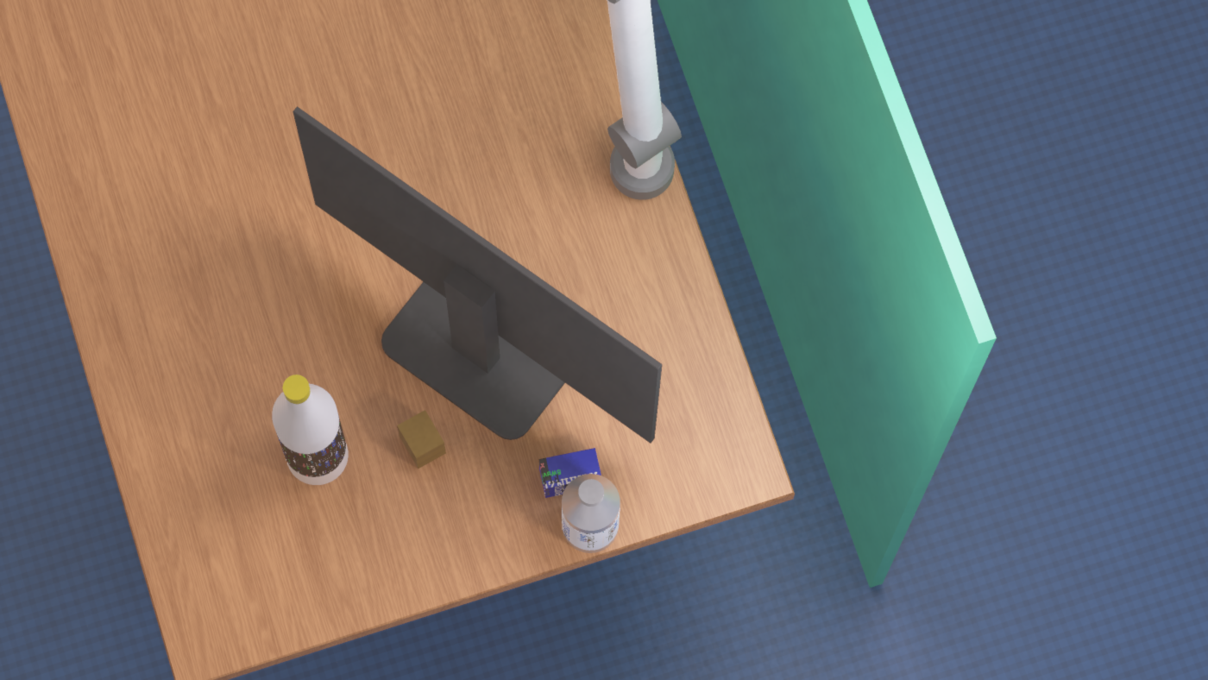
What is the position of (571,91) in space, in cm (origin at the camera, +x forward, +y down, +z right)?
(384.4, -31.8, -4.1)

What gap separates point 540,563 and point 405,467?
0.20m

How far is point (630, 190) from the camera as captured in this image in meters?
3.77

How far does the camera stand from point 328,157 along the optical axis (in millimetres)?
3457

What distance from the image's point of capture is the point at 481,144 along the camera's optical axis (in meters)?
3.82

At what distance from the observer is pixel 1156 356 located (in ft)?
14.84

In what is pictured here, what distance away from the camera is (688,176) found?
4.60 metres

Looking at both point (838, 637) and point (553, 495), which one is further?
point (838, 637)

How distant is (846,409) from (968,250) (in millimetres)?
528

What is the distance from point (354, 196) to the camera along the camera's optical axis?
138.98 inches

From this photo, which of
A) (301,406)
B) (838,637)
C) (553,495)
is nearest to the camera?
(301,406)

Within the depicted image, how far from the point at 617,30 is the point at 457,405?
56.1 cm

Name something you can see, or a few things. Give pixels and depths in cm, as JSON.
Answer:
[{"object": "box", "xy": [566, 469], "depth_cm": 364.8}, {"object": "monitor", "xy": [491, 305], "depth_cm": 350.2}]

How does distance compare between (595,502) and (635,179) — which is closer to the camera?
(595,502)

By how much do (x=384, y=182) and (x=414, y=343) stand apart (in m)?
0.39

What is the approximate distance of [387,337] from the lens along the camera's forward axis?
373.5 cm

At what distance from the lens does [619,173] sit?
3.77 meters

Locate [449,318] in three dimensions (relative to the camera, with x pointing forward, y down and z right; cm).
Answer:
(361.3, -2.5, -18.6)
